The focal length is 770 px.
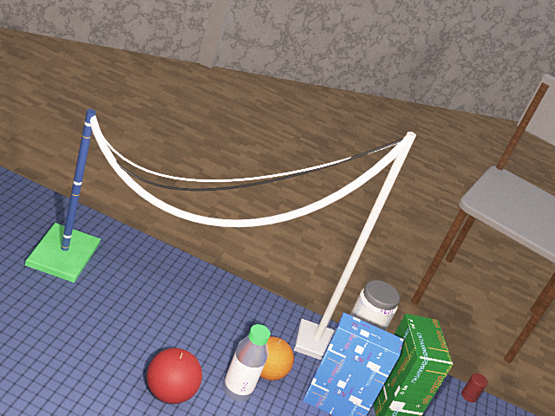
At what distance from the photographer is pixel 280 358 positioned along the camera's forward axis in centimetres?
121.4

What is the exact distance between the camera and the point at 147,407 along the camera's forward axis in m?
1.132

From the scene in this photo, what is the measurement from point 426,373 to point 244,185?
402mm

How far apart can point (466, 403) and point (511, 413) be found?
3.43 inches

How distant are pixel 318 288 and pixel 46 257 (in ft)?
5.015

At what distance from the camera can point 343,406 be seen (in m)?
1.215

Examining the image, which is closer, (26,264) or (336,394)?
(336,394)

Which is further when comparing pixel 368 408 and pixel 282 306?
pixel 282 306

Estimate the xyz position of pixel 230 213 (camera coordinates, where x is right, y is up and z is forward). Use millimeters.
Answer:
(-180, -21, 2925)

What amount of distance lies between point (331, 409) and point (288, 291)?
1.428 m

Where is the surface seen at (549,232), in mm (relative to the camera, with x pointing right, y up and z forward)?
(914, -83, 2581)

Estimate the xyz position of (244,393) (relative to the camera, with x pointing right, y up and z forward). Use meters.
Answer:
(-0.052, -0.287, 1.186)

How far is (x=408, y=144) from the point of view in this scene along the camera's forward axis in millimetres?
1119

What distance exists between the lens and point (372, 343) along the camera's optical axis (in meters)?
1.139

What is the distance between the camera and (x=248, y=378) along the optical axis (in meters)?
1.166

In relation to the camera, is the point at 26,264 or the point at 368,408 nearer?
the point at 368,408

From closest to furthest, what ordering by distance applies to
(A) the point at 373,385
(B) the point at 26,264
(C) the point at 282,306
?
1. (A) the point at 373,385
2. (B) the point at 26,264
3. (C) the point at 282,306

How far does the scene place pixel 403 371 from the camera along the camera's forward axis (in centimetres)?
118.8

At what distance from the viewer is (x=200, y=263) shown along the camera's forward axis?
4.714 ft

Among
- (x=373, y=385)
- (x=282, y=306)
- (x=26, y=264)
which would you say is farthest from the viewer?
(x=282, y=306)

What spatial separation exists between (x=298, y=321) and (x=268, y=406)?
22.1cm

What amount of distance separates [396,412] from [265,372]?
218mm

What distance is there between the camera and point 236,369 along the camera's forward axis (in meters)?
1.165
